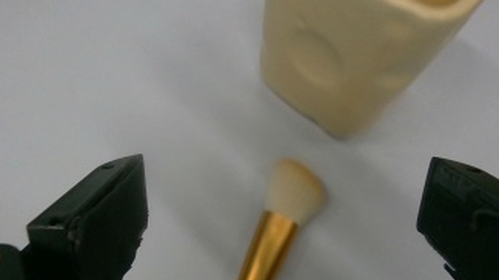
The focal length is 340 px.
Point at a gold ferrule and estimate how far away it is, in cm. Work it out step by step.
Pixel: (274, 233)
Endpoints: (249, 250), (281, 264)
Size in the image = √((281 - 249)² + (264 - 250)²) = 35 px
Real size ≈ 1.8 cm
Depth = focal length × real size / size in the image = 340 × 1.8 / 35 = 17.5 cm
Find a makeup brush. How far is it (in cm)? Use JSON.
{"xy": [296, 199], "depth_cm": 17.8}
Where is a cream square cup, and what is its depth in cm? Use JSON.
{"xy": [359, 28], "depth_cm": 12.8}
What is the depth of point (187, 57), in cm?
23.2
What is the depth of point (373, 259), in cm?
19.0
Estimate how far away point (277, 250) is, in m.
0.175
